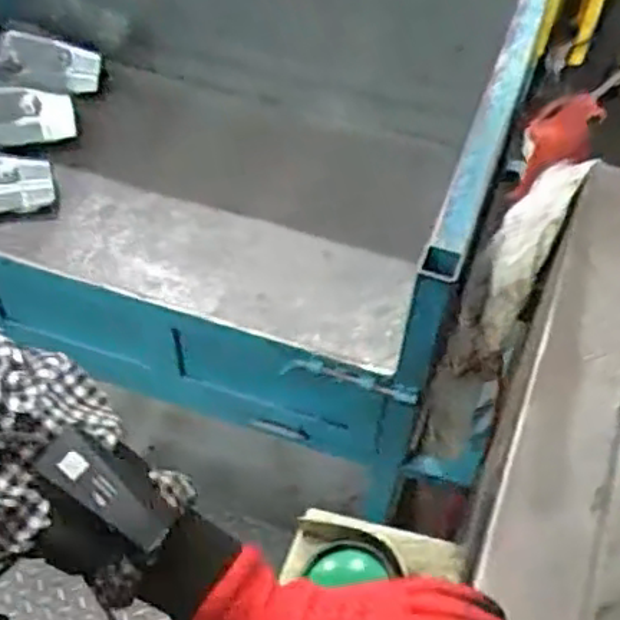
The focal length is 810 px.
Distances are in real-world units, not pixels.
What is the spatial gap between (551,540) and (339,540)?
161mm

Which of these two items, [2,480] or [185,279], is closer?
[2,480]

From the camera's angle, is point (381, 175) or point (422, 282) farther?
point (381, 175)

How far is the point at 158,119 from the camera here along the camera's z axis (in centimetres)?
150.3

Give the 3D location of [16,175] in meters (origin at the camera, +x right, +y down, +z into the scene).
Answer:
(-0.472, -0.210, 1.340)

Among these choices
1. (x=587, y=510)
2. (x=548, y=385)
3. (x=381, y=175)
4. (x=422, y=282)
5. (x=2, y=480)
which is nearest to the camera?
(x=2, y=480)

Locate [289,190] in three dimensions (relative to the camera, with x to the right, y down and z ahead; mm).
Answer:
(-38, -201, 1461)

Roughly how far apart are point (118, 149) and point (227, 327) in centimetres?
60.1

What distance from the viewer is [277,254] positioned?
52.92 inches

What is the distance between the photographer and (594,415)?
670 millimetres

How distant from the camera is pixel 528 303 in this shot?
0.898m

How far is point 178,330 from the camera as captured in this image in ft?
3.412

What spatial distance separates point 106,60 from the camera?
151.4 cm

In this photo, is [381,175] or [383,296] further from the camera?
[381,175]

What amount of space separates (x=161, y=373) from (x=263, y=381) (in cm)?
16.8

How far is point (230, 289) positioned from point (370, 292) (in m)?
0.229

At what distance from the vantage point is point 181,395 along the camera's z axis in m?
1.172

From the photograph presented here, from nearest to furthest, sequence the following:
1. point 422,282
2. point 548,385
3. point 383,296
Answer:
point 548,385, point 422,282, point 383,296

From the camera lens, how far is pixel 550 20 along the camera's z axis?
837 millimetres

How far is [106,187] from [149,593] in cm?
101.1

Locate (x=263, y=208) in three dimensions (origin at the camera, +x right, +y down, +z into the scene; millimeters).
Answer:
(-84, -172, 1475)

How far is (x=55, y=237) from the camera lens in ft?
4.440

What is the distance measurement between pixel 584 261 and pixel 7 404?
56.4cm
